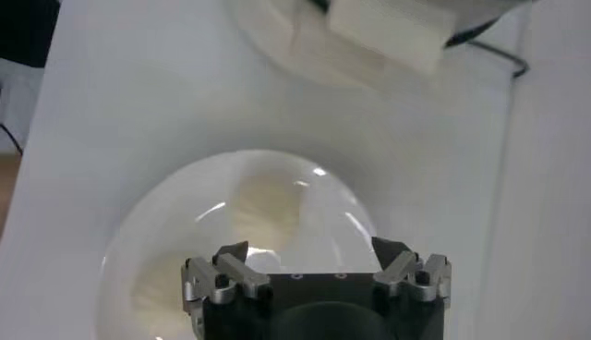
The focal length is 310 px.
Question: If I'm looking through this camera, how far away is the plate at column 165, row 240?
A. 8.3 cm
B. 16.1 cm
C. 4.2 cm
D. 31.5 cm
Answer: D. 31.5 cm

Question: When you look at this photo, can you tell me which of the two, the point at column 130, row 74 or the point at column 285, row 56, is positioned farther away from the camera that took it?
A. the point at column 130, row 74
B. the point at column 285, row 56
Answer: B. the point at column 285, row 56

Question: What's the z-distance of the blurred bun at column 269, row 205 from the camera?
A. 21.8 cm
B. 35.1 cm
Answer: B. 35.1 cm

